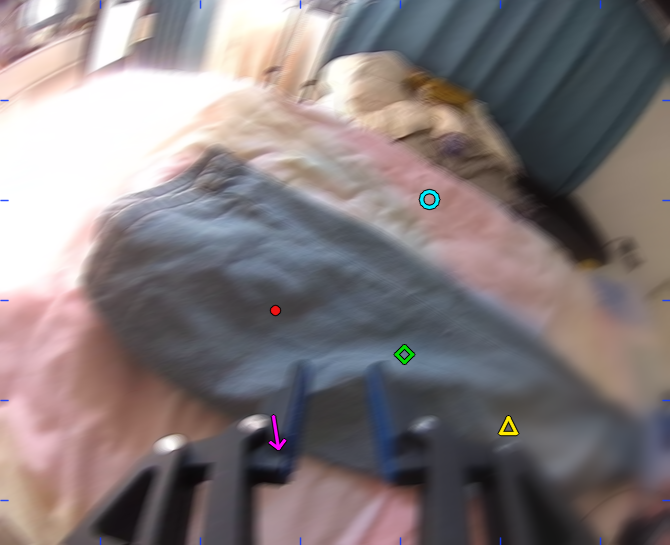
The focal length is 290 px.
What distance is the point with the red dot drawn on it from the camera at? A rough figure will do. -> approx. 20 cm
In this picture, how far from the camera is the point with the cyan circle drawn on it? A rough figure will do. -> approx. 44 cm
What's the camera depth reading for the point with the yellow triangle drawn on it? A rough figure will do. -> approx. 23 cm
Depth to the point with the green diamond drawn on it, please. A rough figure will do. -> approx. 24 cm
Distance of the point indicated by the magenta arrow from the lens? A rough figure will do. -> approx. 7 cm
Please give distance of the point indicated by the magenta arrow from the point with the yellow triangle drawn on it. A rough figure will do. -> approx. 29 cm
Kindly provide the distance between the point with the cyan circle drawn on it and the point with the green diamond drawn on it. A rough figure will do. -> approx. 30 cm
